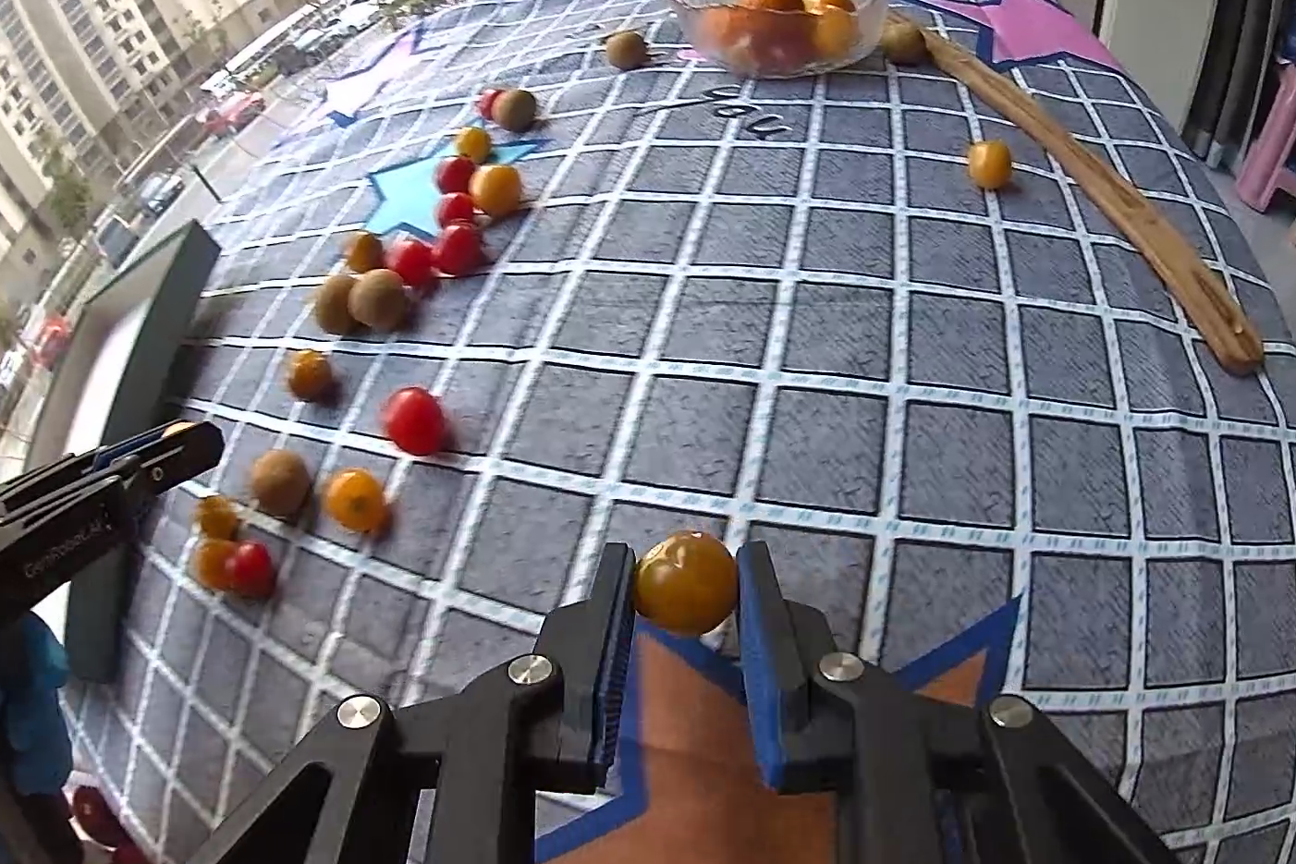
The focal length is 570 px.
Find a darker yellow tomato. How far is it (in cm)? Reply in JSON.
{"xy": [687, 585], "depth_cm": 10.7}
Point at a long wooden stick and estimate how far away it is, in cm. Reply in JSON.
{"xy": [1112, 195], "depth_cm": 17.5}
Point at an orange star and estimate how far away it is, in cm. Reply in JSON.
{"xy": [696, 786], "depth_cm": 11.5}
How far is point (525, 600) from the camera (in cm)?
14.8
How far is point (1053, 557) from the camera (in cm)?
12.5
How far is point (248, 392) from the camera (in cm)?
22.3
